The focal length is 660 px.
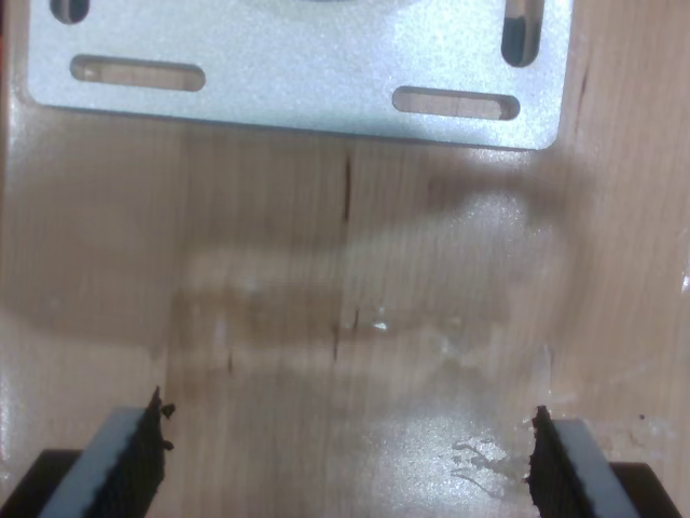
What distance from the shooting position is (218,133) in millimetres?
170

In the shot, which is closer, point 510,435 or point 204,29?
point 204,29

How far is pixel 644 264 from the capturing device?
0.18 metres

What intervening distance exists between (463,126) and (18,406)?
14.0cm

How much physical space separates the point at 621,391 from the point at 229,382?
4.32 inches

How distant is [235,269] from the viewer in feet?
0.58

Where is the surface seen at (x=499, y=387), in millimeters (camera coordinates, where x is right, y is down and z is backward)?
(41, 37, -184)

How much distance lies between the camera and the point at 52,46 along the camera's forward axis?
162mm

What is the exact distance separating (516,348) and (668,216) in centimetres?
5.4

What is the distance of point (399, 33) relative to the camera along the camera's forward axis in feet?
0.54

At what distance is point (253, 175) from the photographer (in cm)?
17.2

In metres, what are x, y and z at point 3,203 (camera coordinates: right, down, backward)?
(-0.090, -0.014, -0.171)

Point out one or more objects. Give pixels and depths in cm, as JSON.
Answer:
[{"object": "slotted metal plate", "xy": [301, 65], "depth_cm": 16.5}]

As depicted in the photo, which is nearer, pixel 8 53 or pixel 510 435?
pixel 8 53

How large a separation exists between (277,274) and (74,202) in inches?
2.18

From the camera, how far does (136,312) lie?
0.18 metres

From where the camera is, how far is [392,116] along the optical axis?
0.551 ft
